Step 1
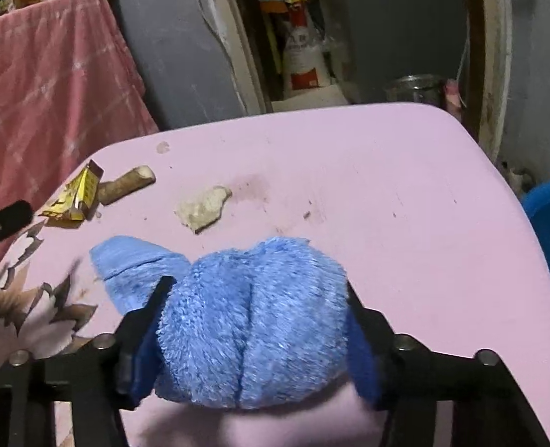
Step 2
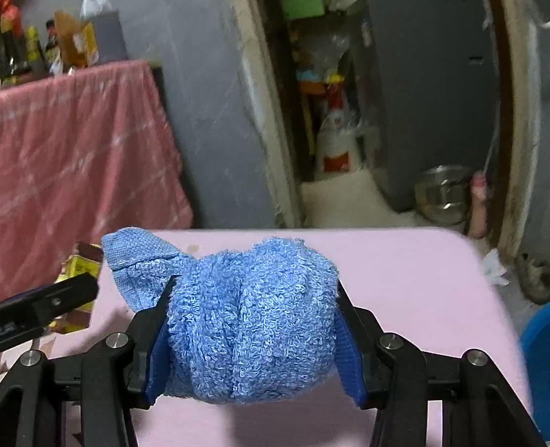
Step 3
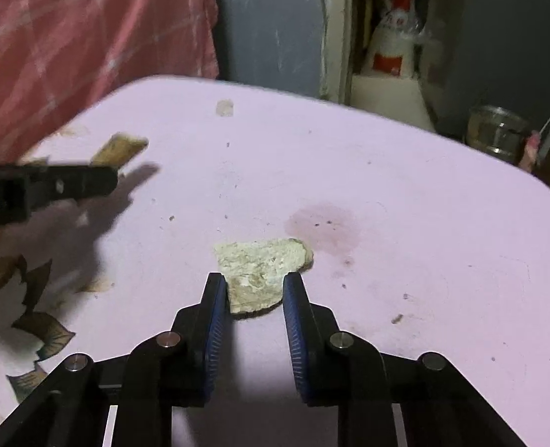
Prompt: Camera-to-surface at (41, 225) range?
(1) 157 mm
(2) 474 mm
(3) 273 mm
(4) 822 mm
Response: 1

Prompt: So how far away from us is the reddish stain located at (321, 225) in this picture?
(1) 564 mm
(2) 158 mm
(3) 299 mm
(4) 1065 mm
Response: 2

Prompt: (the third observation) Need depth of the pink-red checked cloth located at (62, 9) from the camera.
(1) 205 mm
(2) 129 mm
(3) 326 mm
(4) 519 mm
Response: 1

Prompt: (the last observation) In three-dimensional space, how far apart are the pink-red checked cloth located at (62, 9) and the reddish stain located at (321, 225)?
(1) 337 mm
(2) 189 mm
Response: 1

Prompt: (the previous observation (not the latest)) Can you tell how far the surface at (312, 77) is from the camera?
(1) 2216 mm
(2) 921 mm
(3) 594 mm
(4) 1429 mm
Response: 4

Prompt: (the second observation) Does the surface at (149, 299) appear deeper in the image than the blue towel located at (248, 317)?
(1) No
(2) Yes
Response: 2

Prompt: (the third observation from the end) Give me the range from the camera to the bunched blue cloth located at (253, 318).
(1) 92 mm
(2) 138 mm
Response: 1

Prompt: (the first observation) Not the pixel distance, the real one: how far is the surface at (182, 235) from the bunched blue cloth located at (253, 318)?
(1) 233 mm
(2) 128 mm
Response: 2

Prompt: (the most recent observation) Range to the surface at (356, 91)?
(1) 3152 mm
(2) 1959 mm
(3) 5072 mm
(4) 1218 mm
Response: 4

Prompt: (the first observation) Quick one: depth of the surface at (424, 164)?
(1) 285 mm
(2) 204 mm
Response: 2

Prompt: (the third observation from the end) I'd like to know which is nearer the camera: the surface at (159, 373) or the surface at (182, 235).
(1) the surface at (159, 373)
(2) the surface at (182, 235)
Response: 1

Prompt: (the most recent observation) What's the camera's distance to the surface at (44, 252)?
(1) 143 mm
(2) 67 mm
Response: 1

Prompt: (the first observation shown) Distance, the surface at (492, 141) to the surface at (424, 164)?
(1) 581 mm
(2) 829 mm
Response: 2

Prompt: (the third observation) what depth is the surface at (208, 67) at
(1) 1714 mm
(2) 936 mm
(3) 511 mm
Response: 3

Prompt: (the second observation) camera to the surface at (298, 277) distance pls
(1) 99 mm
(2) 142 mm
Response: 1

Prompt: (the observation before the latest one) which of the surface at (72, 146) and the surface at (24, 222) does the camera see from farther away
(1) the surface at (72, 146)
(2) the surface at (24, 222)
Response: 1

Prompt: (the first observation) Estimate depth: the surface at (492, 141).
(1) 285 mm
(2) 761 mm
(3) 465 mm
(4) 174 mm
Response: 2

